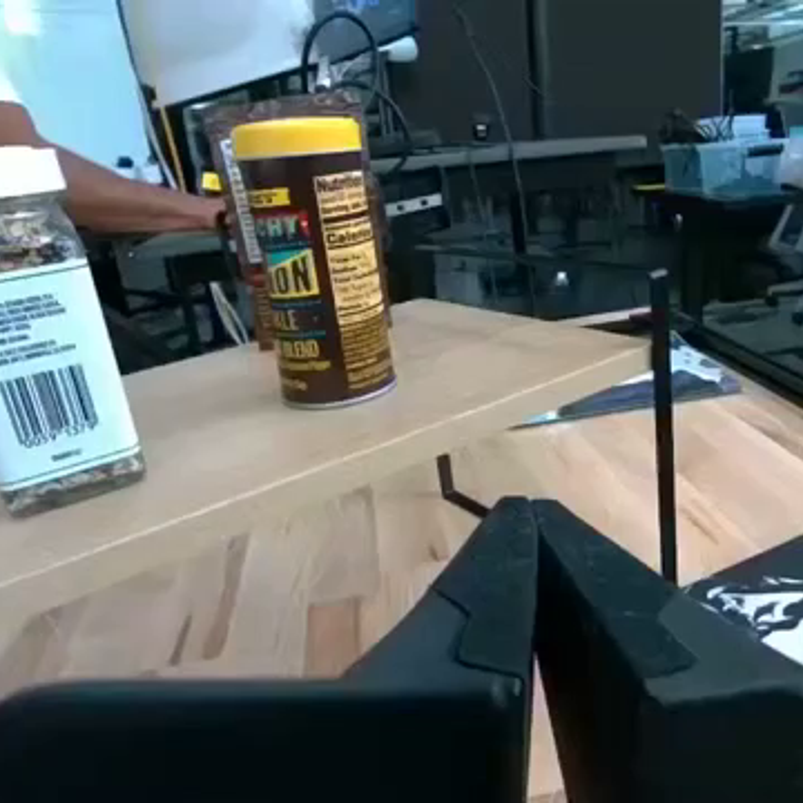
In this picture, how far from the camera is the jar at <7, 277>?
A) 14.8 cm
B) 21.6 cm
B
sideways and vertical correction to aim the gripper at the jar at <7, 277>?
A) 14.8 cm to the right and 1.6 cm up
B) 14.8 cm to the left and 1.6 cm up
B
